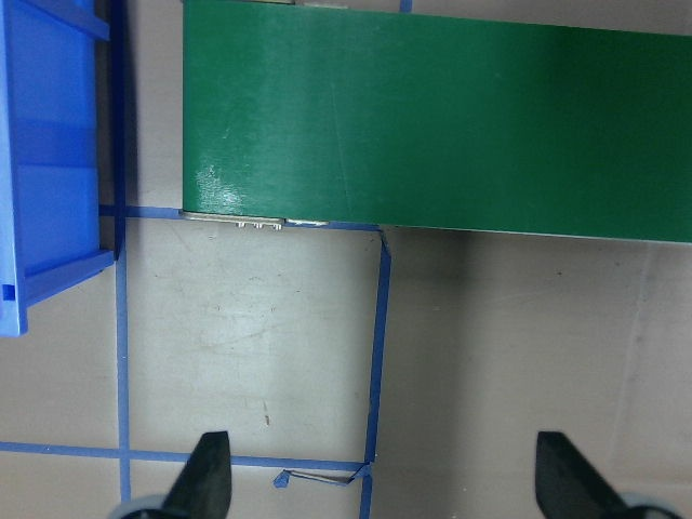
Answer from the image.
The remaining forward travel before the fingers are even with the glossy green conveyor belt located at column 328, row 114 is 0.227 metres.
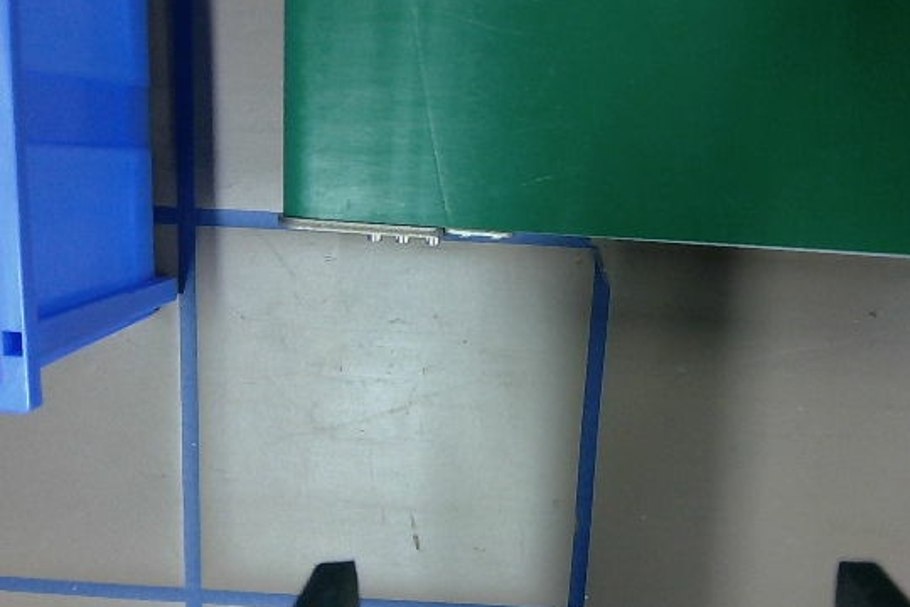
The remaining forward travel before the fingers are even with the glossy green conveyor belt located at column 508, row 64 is 0.226 metres.
